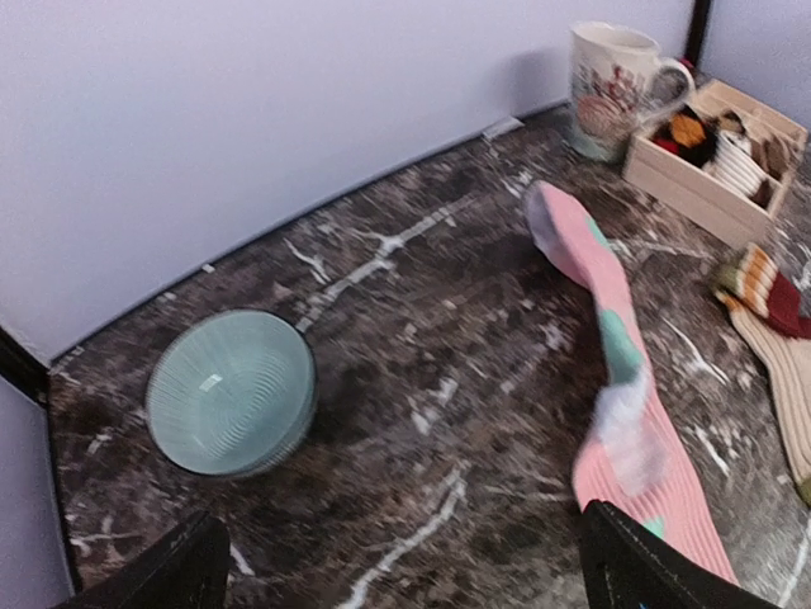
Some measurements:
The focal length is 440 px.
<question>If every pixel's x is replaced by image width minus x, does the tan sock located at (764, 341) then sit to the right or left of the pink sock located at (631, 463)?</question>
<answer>left</answer>
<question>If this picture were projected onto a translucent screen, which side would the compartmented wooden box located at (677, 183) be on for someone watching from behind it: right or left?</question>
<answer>left</answer>
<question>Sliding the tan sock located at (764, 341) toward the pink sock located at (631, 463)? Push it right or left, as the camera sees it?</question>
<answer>left</answer>
